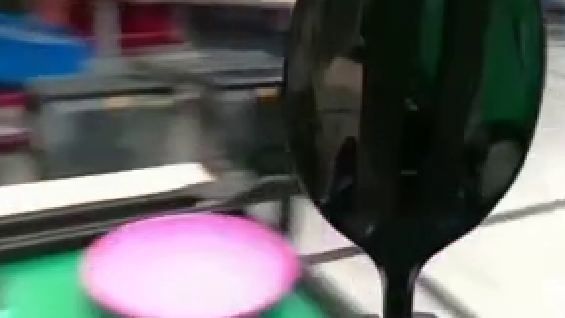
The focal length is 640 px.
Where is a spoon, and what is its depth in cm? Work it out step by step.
Location: (415, 42)
Endpoints: (283, 93), (533, 128)
Size in pixels = sqrt((533 - 283)^2 + (128 - 93)^2) = 252 px
Real size: about 3.8 cm
Distance = focal length * real size / size in pixels = 640 * 3.8 / 252 = 9.7 cm
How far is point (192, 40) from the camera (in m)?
3.625
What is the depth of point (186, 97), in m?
2.694
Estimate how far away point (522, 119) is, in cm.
9.5
